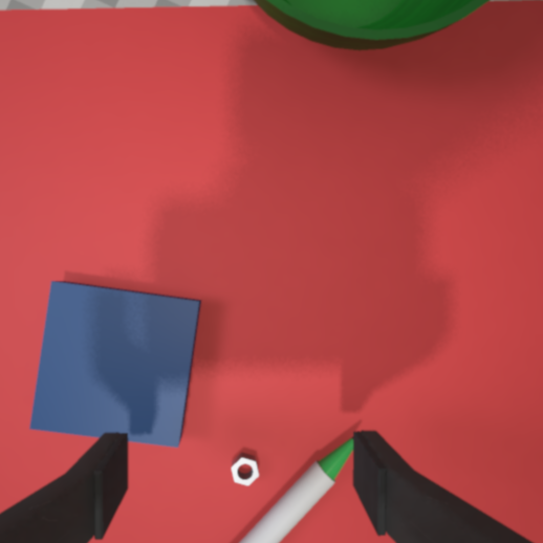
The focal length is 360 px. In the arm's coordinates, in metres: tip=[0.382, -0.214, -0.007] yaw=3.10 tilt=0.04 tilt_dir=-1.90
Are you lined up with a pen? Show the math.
Pen: pixel (288, 509)
Where the gripper would land: (240, 420)
Gap right in the picture ≈ 0.018 m
Gap up in the picture ≈ -0.030 m
Picture right, in the arm's axes = (cos(yaw), sin(yaw)) = (cos(3.10), sin(3.10)) = (-0.999, 0.042)
Picture up, in the arm's axes = (-sin(yaw), cos(yaw)) = (-0.042, -0.999)
Move = gap right × picture right + gap up × picture up = 0.018 × (-0.999, 0.042) + (-0.030) × (-0.042, -0.999) = (-0.017, 0.031) m
Goal = tip + move = (0.382, -0.214) + (-0.017, 0.031) = (0.365, -0.183) m
Distance to move = √((-0.017)² + 0.031²) = 0.035 m
Lined up (within 0.02 m)? 0.035 ≥ 0.02, so no
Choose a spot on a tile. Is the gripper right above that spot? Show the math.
Tile: pixel (115, 363)
Where the gripper would land: (240, 420)
Gap right in the picture ≈ -0.047 m
Gap up in the picture ≈ 0.025 m
Picture right, in the arm's axes = (cos(yaw), sin(yaw)) = (cos(3.10), sin(3.10)) = (-0.999, 0.042)
Picture up, in the arm's axes = (-sin(yaw), cos(yaw)) = (-0.042, -0.999)
Move = gap right × picture right + gap up × picture up = -0.047 × (-0.999, 0.042) + 0.025 × (-0.042, -0.999) = (0.046, -0.027) m
Goal = tip + move = (0.382, -0.214) + (0.046, -0.027) = (0.428, -0.241) m
Distance to move = √(0.046² + (-0.027)²) = 0.053 m
Lined up (within 0.02 m)? 0.053 ≥ 0.02, so no
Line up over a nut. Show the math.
Nut: pixel (244, 476)
Where the gripper would land: (240, 420)
Gap right in the picture ≈ 0.002 m
Gap up in the picture ≈ -0.021 m
Picture right, in the arm's axes = (cos(yaw), sin(yaw)) = (cos(3.10), sin(3.10)) = (-0.999, 0.042)
Picture up, in the arm's axes = (-sin(yaw), cos(yaw)) = (-0.042, -0.999)
Move = gap right × picture right + gap up × picture up = 0.002 × (-0.999, 0.042) + (-0.021) × (-0.042, -0.999) = (-0.001, 0.021) m
Goal = tip + move = (0.382, -0.214) + (-0.001, 0.021) = (0.381, -0.193) m
Distance to move = √((-0.001)² + 0.021²) = 0.021 m
Lined up before the move (within 0.02 m)? 0.021 ≥ 0.02, so no
